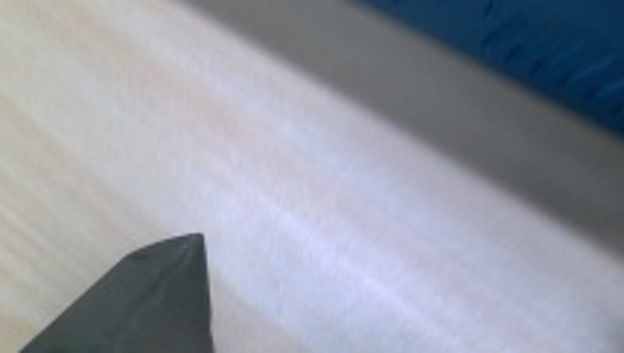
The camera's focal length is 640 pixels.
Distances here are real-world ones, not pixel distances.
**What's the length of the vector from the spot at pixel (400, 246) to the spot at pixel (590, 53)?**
That's roughly 2.1in.

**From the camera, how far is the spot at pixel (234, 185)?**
Somewhere near 5.5in.

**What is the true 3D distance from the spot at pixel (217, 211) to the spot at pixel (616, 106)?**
About 3.4in.

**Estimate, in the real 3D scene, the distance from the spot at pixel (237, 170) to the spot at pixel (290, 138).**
About 0.5in, straight-line.

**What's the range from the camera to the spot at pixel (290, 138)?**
Approximately 5.7in.

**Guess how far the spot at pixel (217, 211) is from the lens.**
Around 5.4in.

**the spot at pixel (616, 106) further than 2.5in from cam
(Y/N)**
Y

